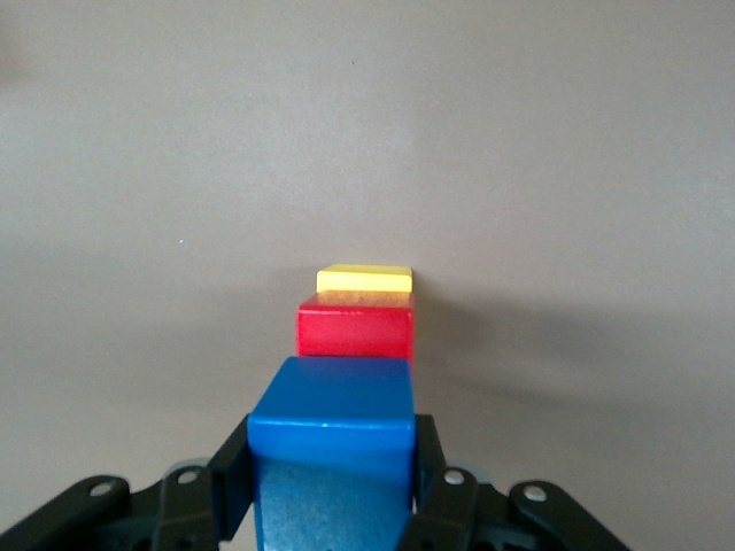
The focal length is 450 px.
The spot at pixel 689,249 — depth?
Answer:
Approximately 25.8 centimeters.
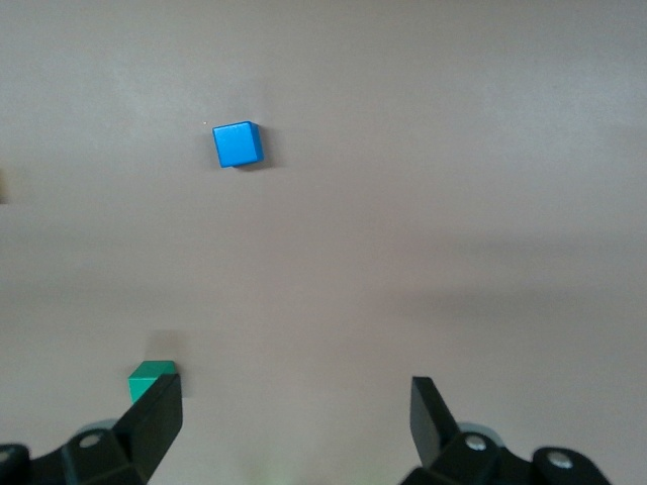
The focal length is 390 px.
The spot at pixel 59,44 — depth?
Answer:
Approximately 51.0 centimeters.
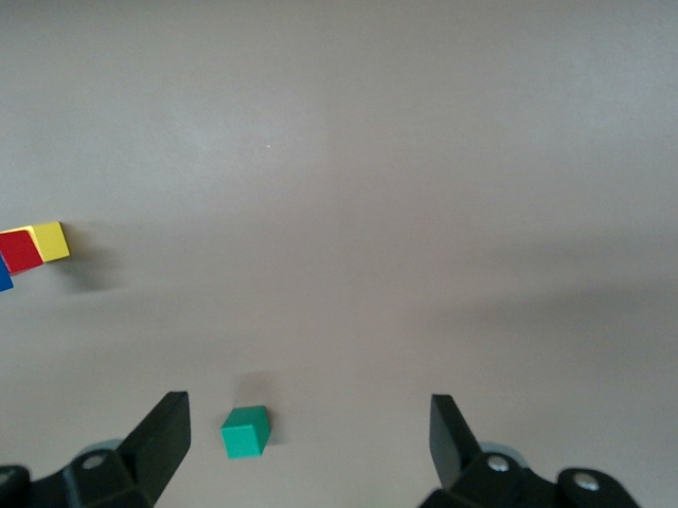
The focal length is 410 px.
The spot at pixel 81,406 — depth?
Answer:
Approximately 62.8 centimeters.
